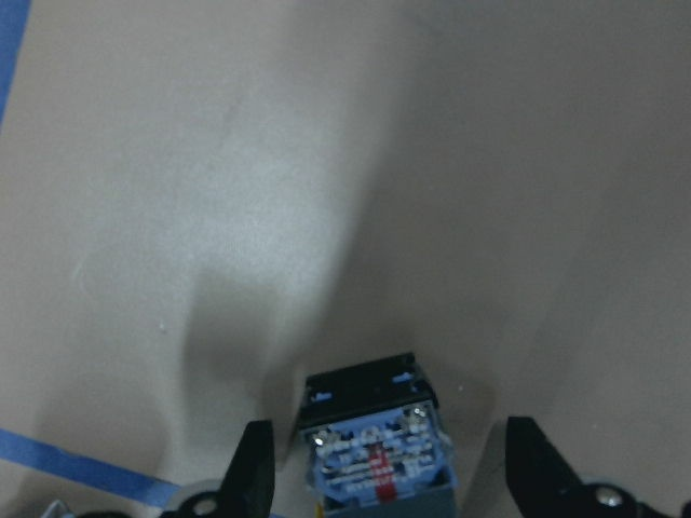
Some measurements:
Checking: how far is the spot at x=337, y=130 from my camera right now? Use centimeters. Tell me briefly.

13.3 centimeters from the camera.

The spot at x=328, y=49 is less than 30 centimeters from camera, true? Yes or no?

Yes.

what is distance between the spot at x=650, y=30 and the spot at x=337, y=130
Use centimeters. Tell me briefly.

My estimate is 8.6 centimeters.

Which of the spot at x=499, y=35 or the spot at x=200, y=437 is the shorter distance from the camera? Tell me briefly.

The closer one is the spot at x=499, y=35.

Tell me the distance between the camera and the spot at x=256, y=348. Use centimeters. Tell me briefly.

14.7 centimeters.

